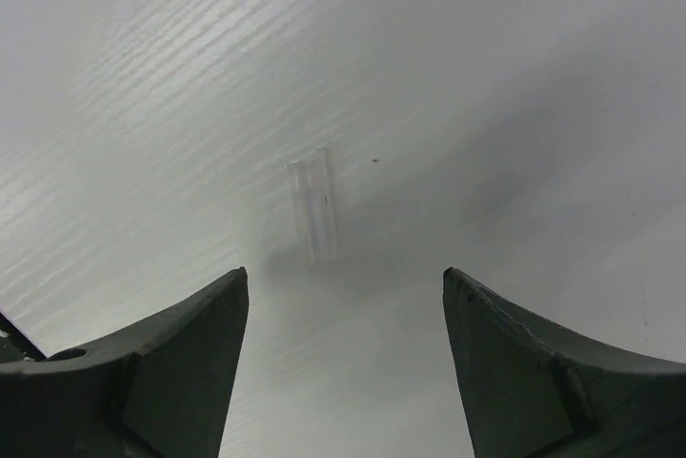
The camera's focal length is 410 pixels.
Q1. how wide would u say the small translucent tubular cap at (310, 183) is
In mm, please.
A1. My estimate is 15 mm.

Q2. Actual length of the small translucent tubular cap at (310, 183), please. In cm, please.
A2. It comes to about 4.1 cm.

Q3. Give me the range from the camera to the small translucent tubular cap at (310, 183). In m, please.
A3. Roughly 0.158 m.

